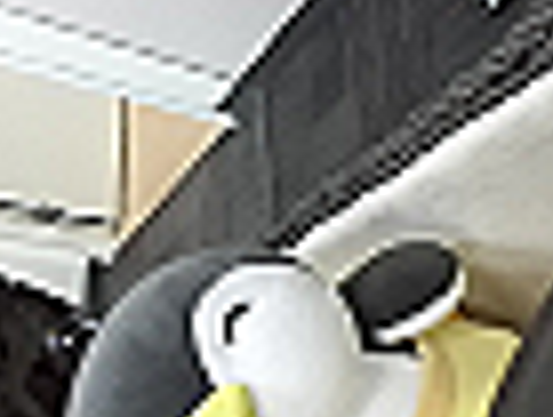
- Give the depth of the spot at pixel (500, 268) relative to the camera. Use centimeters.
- roughly 30.8 cm
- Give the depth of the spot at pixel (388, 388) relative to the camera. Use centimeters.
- roughly 23.6 cm
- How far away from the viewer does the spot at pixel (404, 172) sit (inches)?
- roughly 10.7 in
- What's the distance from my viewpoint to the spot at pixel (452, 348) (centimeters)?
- roughly 25.2 cm
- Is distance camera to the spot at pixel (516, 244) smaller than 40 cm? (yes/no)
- yes
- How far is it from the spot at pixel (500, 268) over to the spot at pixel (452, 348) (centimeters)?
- roughly 7.2 cm
